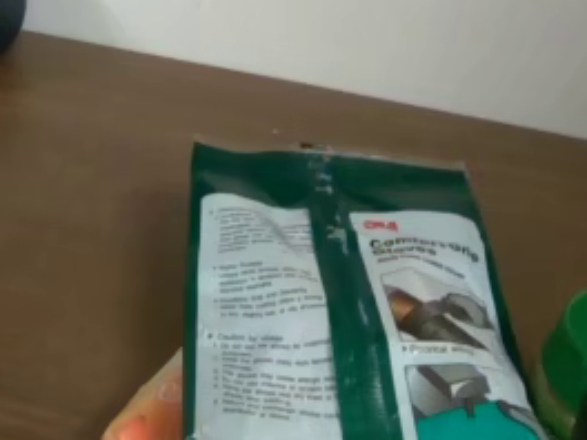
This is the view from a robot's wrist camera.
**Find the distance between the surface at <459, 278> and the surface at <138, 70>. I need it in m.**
0.363

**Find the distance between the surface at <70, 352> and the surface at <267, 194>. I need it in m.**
0.117

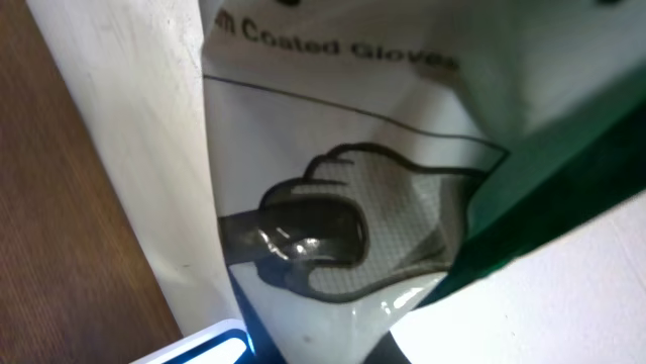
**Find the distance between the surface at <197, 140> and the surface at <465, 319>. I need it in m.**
0.254

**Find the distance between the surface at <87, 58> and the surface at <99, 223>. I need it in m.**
0.163

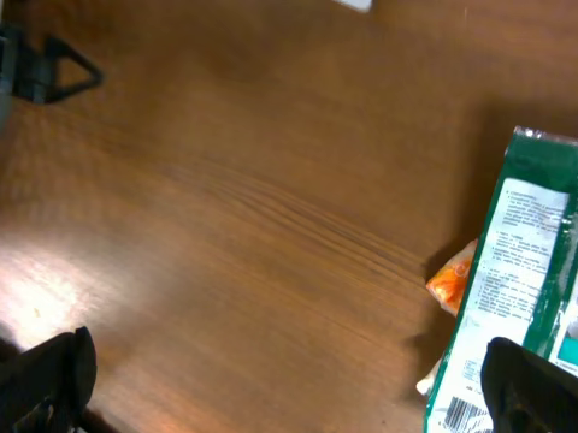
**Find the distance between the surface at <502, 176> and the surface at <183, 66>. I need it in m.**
0.413

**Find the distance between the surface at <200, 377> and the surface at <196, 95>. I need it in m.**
0.354

